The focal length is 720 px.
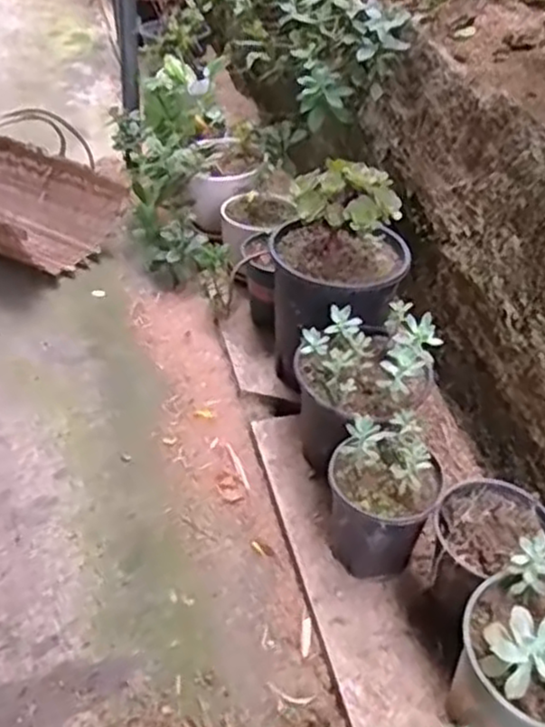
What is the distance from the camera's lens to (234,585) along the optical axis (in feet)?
3.52

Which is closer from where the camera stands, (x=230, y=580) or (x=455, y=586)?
(x=455, y=586)

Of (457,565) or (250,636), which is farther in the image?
(250,636)

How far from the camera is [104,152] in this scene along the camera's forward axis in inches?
103.79

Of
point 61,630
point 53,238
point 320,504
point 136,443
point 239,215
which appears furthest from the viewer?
point 53,238

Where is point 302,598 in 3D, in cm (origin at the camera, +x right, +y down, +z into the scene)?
(4.4, 33.9, 105.2)

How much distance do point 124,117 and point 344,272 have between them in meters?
1.10

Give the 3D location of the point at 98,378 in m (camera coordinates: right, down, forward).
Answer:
(-0.344, 0.029, 1.458)

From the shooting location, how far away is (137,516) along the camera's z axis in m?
1.18

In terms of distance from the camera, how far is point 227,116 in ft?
7.20

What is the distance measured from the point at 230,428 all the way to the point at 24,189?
1.15m

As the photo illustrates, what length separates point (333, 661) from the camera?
96.6 centimetres

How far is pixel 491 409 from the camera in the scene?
1.21 meters

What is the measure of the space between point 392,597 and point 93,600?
1.396ft

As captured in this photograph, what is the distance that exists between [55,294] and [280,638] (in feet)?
3.40

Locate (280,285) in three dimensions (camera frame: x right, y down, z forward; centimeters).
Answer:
(1.5, -14.1, 129.1)

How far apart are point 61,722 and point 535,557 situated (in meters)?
0.60

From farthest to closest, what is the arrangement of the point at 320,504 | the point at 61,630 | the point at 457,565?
the point at 320,504, the point at 61,630, the point at 457,565

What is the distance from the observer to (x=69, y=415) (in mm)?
1360

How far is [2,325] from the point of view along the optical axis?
160.6 cm

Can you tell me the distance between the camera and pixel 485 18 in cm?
139.3

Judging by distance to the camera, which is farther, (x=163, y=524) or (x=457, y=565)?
(x=163, y=524)

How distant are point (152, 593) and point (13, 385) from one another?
57.4 centimetres
